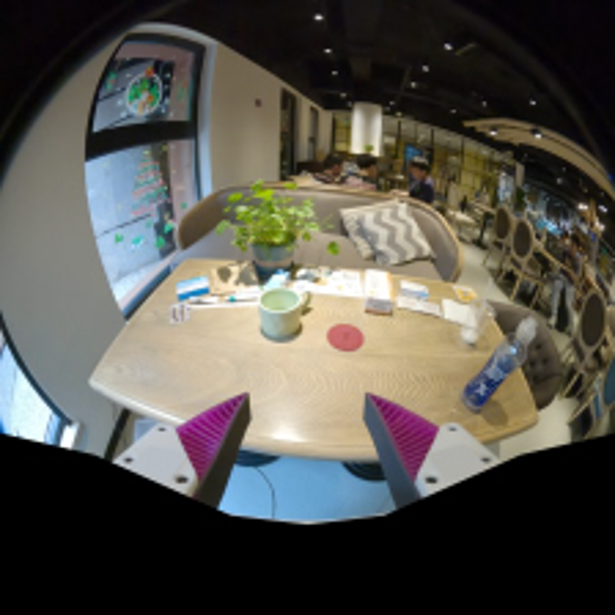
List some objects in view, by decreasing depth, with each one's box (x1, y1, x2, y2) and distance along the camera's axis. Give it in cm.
- white pendant lamp: [351, 102, 382, 156]; 388.8 cm
- wooden chair: [483, 206, 516, 272]; 218.8 cm
- gray sofa: [173, 187, 461, 283]; 143.5 cm
- gray zigzag pillow: [357, 203, 434, 266]; 137.5 cm
- white small box: [401, 280, 428, 299]; 72.9 cm
- white small box: [365, 269, 393, 316]; 67.8 cm
- white small box: [176, 275, 209, 302]; 66.6 cm
- green potted plant: [217, 181, 324, 277]; 65.9 cm
- red round coaster: [327, 324, 365, 351]; 57.8 cm
- light green mug: [258, 288, 310, 340]; 51.7 cm
- clear plastic cup: [461, 299, 494, 346]; 51.6 cm
- blue plastic bottle: [461, 316, 538, 412]; 31.3 cm

